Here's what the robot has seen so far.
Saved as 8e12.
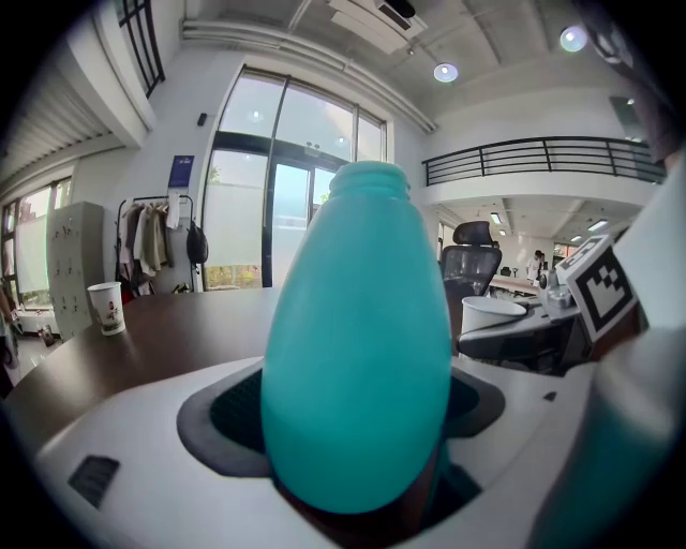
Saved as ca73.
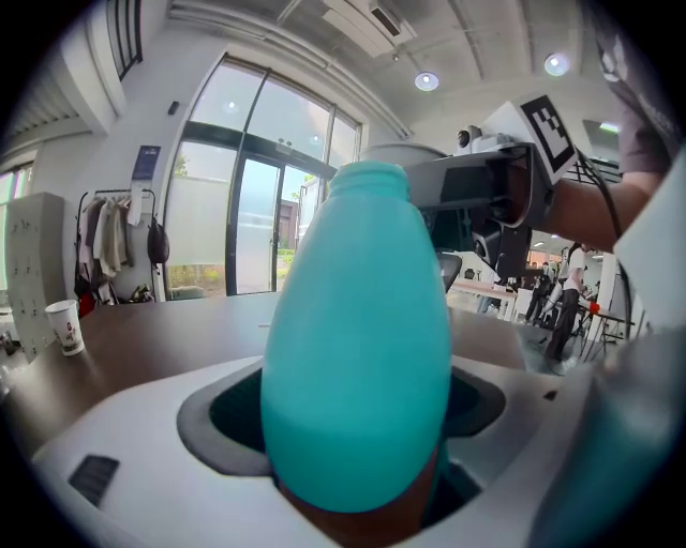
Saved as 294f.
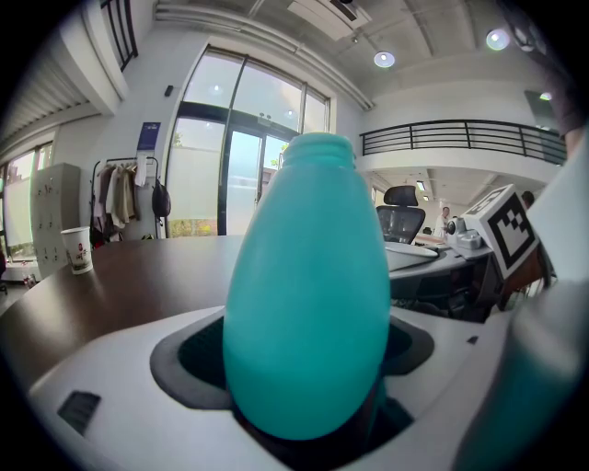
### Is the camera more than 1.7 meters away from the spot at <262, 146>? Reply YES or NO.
YES

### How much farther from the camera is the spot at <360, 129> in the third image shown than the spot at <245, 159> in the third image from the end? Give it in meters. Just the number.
1.54

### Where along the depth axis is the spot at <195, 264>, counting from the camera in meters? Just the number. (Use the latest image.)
0.25

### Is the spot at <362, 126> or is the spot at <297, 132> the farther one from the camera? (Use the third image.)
spot at <362, 126>

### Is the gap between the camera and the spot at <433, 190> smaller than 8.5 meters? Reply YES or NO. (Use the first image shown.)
YES

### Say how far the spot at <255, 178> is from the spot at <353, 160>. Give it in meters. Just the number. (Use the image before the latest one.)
2.35

